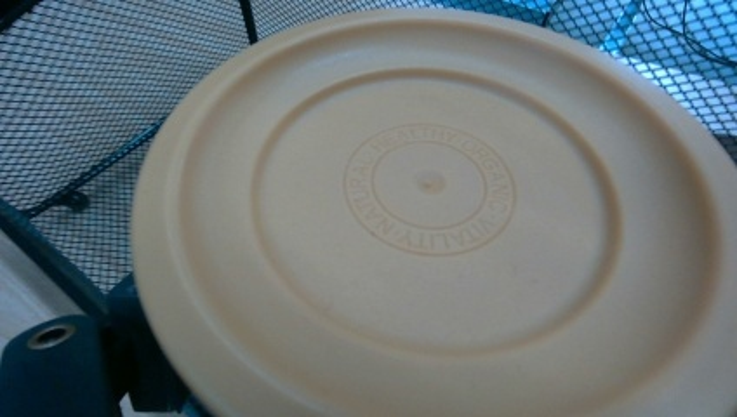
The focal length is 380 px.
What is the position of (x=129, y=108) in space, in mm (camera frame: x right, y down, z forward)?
(-164, -68, 258)

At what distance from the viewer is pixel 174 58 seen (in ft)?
0.96

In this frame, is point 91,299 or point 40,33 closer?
point 91,299

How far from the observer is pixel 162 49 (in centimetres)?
29.9

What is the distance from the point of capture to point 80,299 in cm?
10.9

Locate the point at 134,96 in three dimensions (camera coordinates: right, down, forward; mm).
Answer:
(-165, -79, 266)

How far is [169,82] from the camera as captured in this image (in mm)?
275

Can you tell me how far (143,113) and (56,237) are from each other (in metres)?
0.10

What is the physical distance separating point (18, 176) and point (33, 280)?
0.08 m

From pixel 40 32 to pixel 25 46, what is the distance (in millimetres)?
21

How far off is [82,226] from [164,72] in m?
0.14

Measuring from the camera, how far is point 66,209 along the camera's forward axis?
0.21 metres

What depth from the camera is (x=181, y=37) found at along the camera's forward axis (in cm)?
31.0

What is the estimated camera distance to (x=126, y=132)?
24.5cm

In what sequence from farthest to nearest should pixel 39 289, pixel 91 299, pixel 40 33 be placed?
pixel 40 33 > pixel 39 289 > pixel 91 299

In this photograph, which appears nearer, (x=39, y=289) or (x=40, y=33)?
(x=39, y=289)

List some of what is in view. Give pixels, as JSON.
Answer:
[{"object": "basket mesh", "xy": [105, 87]}]

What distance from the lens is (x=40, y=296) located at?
17.8cm
